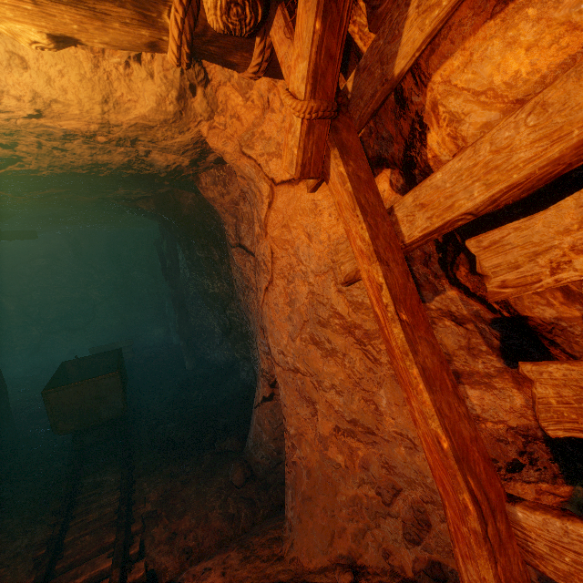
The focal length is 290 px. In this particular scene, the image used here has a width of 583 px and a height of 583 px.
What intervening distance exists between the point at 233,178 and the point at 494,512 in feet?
13.2

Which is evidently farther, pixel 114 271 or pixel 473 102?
pixel 114 271

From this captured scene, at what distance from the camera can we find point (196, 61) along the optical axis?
8.66 ft

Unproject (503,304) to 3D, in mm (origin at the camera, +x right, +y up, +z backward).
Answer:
(1052, -66, -1447)

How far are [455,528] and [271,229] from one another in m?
2.58

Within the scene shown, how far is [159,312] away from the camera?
38.8 feet

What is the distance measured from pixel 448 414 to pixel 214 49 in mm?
2328

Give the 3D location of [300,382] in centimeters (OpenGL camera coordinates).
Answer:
(9, -96, -310)

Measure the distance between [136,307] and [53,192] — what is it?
24.1 feet

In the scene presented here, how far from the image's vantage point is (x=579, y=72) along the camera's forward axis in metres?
0.78

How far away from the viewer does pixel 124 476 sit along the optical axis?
14.2 ft

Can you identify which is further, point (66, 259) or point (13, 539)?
point (66, 259)

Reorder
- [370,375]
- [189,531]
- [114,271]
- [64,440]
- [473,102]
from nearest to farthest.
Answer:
[473,102]
[370,375]
[189,531]
[64,440]
[114,271]

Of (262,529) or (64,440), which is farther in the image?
(64,440)

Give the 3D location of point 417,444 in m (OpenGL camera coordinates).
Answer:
(0.92, -1.12, -2.14)

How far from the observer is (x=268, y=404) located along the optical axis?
4066 millimetres

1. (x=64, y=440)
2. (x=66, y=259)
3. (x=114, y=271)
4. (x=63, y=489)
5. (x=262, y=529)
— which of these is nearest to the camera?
(x=262, y=529)

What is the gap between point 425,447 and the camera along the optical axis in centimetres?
127

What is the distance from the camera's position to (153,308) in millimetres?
11703

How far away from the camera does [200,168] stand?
154 inches

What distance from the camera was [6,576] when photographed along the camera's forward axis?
3.17 m

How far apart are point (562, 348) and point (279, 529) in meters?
3.15

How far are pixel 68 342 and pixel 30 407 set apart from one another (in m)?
3.24
